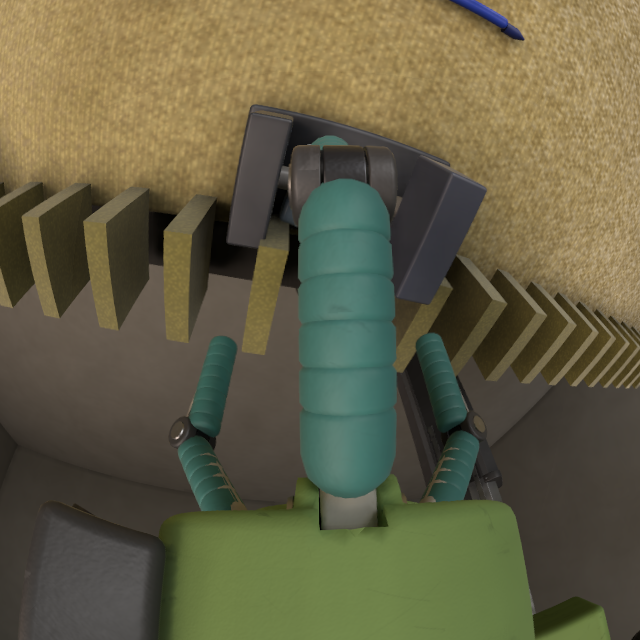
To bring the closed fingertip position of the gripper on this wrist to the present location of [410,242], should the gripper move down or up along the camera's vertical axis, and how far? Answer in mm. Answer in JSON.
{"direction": "up", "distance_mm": 32}

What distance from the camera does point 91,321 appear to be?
1.24 metres

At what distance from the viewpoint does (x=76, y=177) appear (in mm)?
176

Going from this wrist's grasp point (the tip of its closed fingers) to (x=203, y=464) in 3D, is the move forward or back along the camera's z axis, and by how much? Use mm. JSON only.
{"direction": "back", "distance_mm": 34}

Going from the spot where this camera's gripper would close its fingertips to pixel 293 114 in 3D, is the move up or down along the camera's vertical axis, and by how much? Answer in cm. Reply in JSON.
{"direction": "up", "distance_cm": 11.5}

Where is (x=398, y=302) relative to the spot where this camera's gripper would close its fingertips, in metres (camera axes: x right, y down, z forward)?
(0.055, -0.003, 0.098)

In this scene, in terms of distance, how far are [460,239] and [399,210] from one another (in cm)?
4.7

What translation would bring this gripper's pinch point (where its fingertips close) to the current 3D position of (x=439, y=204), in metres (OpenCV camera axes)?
(0.055, -0.046, 0.009)

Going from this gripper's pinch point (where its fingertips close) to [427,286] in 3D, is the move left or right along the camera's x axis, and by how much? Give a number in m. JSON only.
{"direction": "right", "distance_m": 0.057}

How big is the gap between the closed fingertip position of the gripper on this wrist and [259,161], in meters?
0.08

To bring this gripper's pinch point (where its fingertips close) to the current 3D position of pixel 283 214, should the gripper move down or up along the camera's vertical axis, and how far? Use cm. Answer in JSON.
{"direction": "up", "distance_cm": 5.4}

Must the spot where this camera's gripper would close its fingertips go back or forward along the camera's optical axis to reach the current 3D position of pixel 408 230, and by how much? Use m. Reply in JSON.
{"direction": "forward", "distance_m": 0.037}

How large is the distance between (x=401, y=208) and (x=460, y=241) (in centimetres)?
4.5

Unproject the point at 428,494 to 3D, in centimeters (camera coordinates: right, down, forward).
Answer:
(3.4, 5.5, 8.6)

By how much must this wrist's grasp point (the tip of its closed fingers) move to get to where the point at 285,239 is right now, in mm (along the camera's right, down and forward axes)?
(-23, -36, 46)

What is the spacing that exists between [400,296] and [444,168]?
7.4 centimetres

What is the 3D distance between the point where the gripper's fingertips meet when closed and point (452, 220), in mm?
76

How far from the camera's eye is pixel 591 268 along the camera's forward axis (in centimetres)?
26.8

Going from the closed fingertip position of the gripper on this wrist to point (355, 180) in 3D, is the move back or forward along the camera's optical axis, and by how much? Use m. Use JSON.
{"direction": "back", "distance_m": 0.088}

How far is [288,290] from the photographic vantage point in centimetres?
123.7
